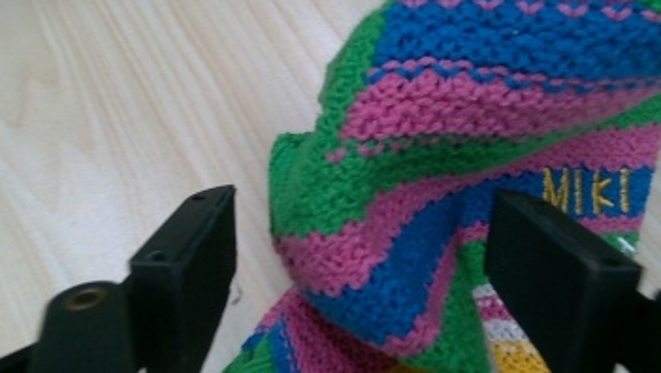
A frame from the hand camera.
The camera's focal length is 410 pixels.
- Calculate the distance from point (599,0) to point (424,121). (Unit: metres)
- roughly 0.037 m
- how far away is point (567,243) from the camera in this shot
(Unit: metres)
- roughly 0.070 m
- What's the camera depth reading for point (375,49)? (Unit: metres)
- roughly 0.075 m
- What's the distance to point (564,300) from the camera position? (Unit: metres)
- roughly 0.069 m
